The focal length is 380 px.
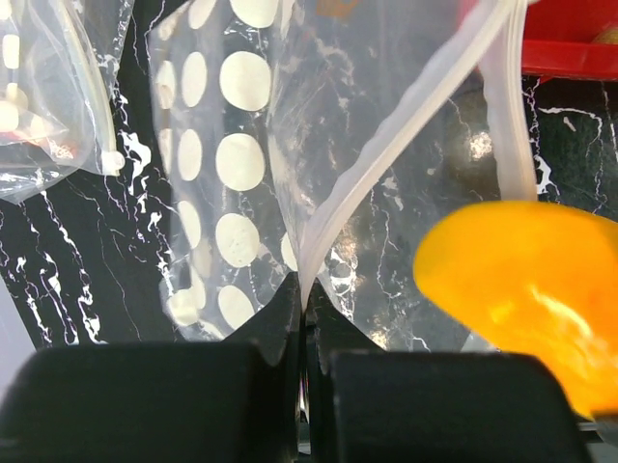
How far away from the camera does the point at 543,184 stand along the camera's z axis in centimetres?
25.8

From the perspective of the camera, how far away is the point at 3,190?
32.1 cm

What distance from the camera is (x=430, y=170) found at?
27.3 centimetres

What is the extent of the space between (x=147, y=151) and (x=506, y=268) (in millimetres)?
311

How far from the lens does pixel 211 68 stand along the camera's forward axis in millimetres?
294

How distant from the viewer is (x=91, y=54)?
1.062ft

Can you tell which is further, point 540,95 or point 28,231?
point 28,231

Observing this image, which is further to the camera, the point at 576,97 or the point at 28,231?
the point at 28,231

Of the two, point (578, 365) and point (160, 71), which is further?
point (160, 71)

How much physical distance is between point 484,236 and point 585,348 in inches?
1.82

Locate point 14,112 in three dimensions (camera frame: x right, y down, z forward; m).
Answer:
(-0.265, -0.110, 0.333)

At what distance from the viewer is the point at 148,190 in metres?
0.345

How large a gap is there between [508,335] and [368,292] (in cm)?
17.6

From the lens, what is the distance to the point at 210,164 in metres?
0.312

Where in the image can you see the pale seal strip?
[386,145]

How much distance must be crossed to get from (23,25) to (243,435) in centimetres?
43.5

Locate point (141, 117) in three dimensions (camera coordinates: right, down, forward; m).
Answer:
(-0.149, -0.104, 0.329)

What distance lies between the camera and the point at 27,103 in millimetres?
332
